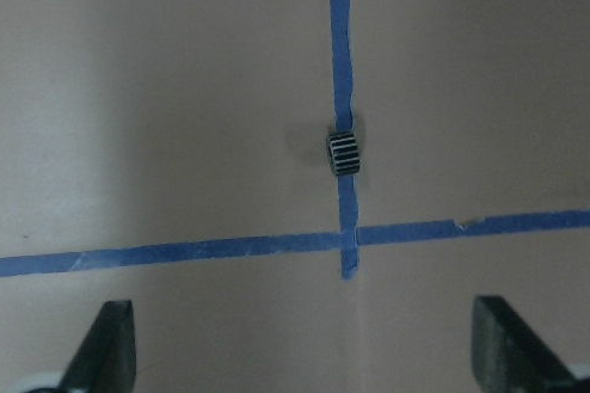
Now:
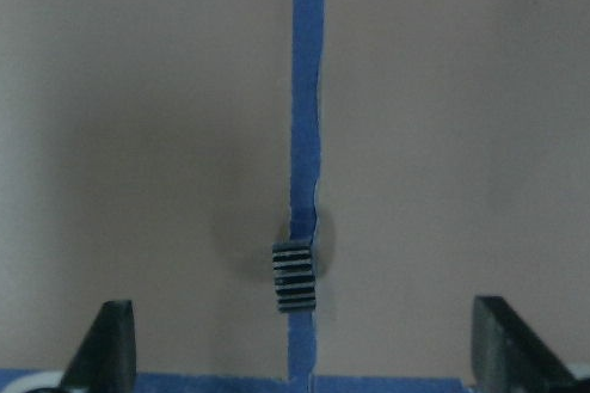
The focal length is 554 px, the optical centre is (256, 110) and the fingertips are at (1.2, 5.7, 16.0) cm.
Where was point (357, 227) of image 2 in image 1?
[382, 123]
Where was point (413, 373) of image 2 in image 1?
[424, 218]
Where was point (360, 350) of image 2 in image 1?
[389, 207]
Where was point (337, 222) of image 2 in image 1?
[367, 121]
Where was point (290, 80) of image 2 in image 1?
[329, 29]
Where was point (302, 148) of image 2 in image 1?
[340, 73]
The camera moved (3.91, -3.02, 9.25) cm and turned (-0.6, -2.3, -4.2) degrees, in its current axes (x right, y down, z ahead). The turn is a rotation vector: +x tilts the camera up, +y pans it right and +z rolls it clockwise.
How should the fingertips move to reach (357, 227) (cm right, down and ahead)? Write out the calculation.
Match in image 1: (382, 123)
Lens distortion: small
Corrected for the turn = (382, 123) rotated by (0.6, 2.3, 4.2) degrees = (404, 127)
Disparity in y = 127 - 227 = -100 px
Pixels from centre = 127 - 110 = 17 px
Depth = (focal length * move down - pixels from centre * move ahead) / disparity = (554 * (-3.02) - 17 * 9.25) / (-100) = (-1673.08 - 157.25) / (-100) = -1830.33 / (-100) = 18.3 cm
Right of the camera = (x - centre x) * depth / focal length = (357 - 256) * 18.3 / 554 = 3.3 cm
Down from the camera = (y - centre y) * depth / focal length = (227 - 110) * 18.3 / 554 = 3.9 cm
Offset = (right, down, depth) - fingertips = (3.3, 3.9, 18.3) - (1.2, 5.7, 16.0) = (2.1, -1.8, 2.3) cm
Would the fingertips close on that exact spot? no
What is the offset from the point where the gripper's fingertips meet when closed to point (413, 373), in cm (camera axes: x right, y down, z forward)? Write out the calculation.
Match in image 1: (424, 218)
Lens distortion: small
Corrected for the turn = (424, 218) rotated by (0.6, 2.3, 4.2) degrees = (440, 226)
Disparity in y = 226 - 373 = -147 px
Pixels from centre = 226 - 110 = 116 px
Depth = (focal length * move down - pixels from centre * move ahead) / disparity = (554 * (-3.02) - 116 * 9.25) / (-147) = (-1673.08 - 1073) / (-147) = -2746.08 / (-147) = 18.7 cm
Right of the camera = (x - centre x) * depth / focal length = (413 - 256) * 18.7 / 554 = 5.3 cm
Down from the camera = (y - centre y) * depth / focal length = (373 - 110) * 18.7 / 554 = 8.9 cm
Offset = (right, down, depth) - fingertips = (5.3, 8.9, 18.7) - (1.2, 5.7, 16.0) = (4.1, 3.2, 2.7) cm
Would the fingertips close on that exact spot? no
